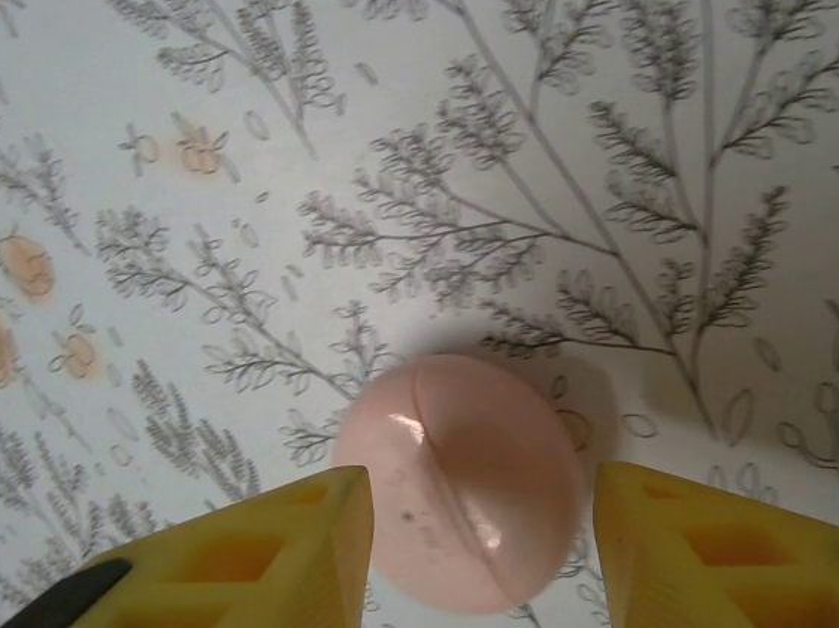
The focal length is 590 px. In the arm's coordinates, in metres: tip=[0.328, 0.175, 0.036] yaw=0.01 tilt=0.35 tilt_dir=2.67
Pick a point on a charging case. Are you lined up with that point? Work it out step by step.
Charging case: pixel (465, 479)
Where the gripper would land: (501, 454)
Offset right in the picture: about -0.006 m
Offset up in the picture: about -0.006 m
Picture right, in the arm's axes = (cos(yaw), sin(yaw)) = (cos(0.01), sin(0.01)) = (1.000, 0.010)
Picture up, in the arm's axes = (-sin(yaw), cos(yaw)) = (-0.010, 1.000)
Move = offset right * picture right + offset up * picture up = -0.006 * (1.000, 0.010) + (-0.006) * (-0.010, 1.000) = (-0.006, -0.006) m
New position = tip + move = (0.328, 0.175) + (-0.006, -0.006) = (0.322, 0.169) m
Distance to move = sqrt((-0.006)^2 + (-0.006)^2) = 0.008 m
Lined up (within 0.02 m)? 0.008 < 0.02, so yes
